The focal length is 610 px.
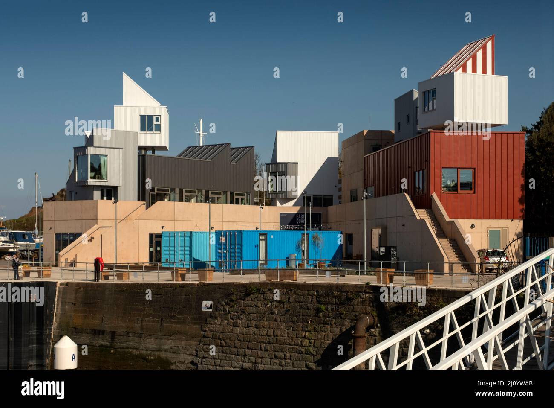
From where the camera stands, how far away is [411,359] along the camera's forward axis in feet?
33.6

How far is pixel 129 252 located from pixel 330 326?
24.0 meters

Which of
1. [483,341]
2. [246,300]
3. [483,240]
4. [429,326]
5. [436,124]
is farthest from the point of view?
[436,124]

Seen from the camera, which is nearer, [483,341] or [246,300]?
[483,341]

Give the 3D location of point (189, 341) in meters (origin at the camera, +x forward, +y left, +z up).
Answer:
(27.23, 3.92, -6.18)

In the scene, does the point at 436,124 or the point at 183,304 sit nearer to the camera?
the point at 183,304

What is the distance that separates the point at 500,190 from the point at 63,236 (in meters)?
30.7

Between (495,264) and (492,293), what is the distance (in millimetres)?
12438

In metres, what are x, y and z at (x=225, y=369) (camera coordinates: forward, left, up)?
(24.86, 2.11, -6.78)

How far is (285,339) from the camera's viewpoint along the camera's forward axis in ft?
81.7

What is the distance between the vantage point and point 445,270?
2945 cm

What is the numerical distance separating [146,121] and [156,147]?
240cm

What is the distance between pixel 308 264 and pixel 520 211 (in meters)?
12.6

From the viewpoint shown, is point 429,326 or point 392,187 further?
point 392,187

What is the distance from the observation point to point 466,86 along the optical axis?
39.7 metres

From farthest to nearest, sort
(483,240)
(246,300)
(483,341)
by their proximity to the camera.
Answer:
(483,240) > (246,300) > (483,341)

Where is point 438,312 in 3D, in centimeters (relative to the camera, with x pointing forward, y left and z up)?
(1099, -293, -197)

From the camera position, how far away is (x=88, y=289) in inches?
1190

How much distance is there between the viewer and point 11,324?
28.8 m

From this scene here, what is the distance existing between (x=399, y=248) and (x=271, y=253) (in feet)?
25.4

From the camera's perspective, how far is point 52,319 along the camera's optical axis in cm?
3070

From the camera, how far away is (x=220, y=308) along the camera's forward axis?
2678cm

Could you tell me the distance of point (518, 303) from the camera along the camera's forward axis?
20.7 m
